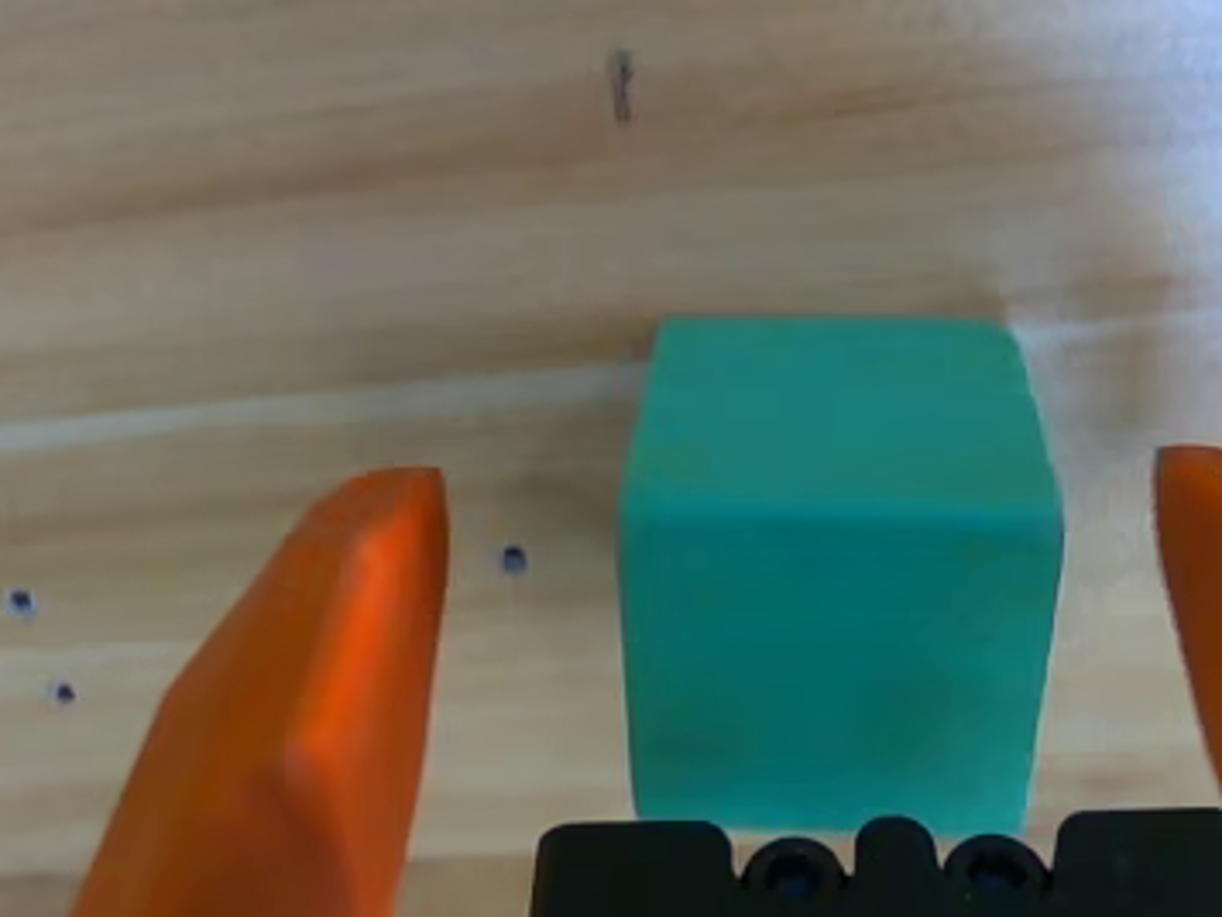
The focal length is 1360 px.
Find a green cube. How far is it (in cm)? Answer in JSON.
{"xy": [842, 527], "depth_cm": 12.1}
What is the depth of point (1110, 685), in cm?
17.7
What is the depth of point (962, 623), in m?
0.124
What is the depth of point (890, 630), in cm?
12.5
